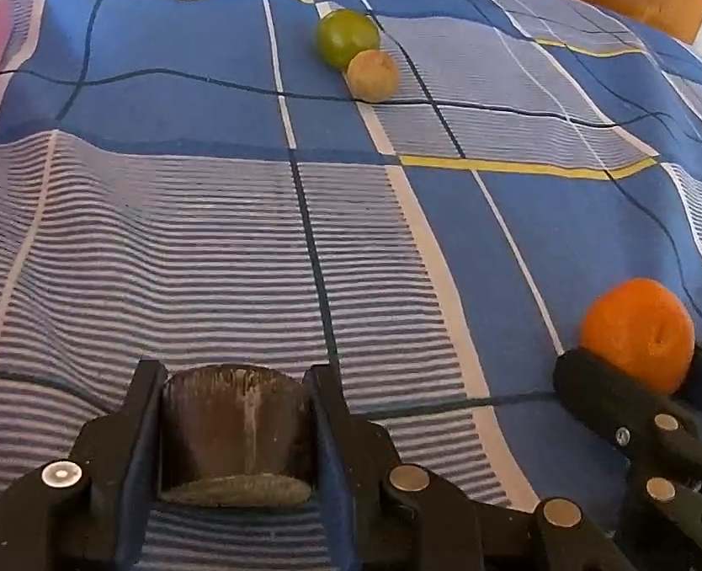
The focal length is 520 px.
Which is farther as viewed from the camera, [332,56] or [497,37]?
[497,37]

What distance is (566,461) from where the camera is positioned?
5.26 inches

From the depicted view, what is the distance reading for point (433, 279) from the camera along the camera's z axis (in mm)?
167

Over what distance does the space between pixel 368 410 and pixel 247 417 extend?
0.04 m

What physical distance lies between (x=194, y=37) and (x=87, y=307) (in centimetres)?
16.6

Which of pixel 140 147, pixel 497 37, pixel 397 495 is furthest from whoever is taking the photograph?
pixel 497 37

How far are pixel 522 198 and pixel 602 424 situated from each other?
111mm

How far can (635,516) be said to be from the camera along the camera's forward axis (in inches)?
3.68

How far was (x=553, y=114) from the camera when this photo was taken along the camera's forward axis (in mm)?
267

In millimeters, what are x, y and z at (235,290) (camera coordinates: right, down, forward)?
(-33, 2, 145)

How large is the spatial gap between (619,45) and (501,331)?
1.259 ft

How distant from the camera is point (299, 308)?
0.15 metres

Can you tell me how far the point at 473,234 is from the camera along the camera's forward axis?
0.611 ft

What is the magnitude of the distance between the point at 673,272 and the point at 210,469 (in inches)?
8.22

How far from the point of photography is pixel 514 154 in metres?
0.23

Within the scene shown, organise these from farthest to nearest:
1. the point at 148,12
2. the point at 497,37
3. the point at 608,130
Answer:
the point at 497,37 > the point at 608,130 > the point at 148,12

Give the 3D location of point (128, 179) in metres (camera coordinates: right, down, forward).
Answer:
(-0.075, -0.036, 0.162)

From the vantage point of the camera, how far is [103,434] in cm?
8.0

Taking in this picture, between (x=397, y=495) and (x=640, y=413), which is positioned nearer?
(x=397, y=495)

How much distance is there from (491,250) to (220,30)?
17.4 cm

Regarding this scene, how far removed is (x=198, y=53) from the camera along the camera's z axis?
221mm

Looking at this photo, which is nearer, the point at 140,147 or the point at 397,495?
the point at 397,495

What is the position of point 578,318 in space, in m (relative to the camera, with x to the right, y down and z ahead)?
(0.082, 0.013, 0.172)
